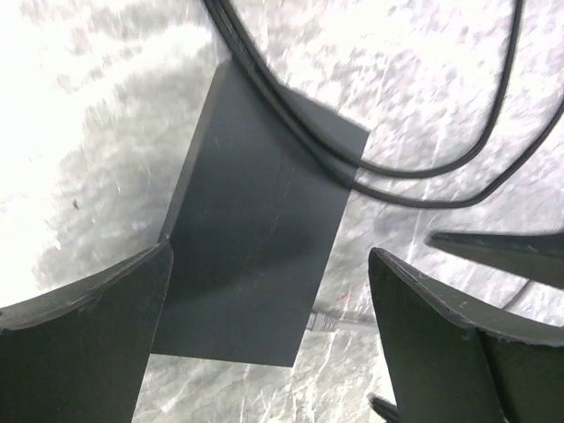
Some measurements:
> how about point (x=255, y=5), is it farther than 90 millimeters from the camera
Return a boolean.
true
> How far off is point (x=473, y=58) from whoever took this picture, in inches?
11.9 inches
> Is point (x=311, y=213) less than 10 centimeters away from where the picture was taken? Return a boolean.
false
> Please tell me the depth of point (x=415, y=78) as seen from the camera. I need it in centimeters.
27.5 centimeters
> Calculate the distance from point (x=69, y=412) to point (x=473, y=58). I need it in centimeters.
35.3 centimeters
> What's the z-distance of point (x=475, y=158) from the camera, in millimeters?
322 millimeters
